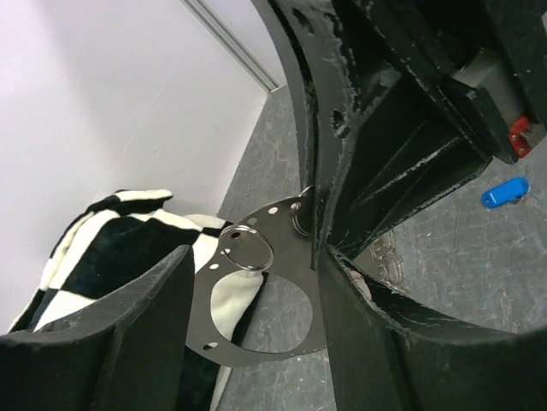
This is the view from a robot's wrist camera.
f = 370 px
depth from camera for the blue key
40.4 centimeters

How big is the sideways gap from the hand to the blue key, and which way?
right 27.5 centimeters

